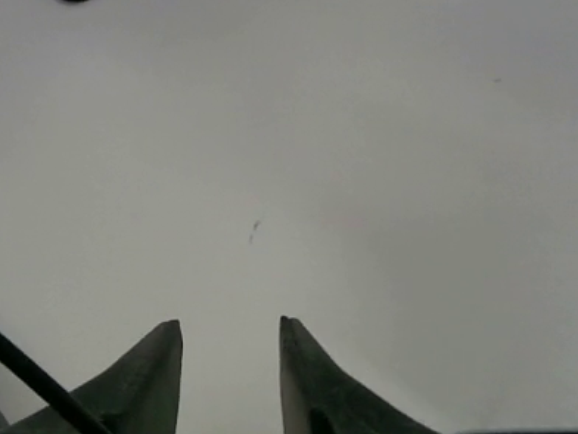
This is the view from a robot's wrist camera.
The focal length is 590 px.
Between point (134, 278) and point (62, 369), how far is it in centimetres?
7.3

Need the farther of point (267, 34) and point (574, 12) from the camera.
point (267, 34)

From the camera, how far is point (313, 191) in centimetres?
30.0

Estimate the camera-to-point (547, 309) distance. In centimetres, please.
23.1

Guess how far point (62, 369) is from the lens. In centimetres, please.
34.1

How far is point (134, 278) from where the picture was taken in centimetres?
33.8

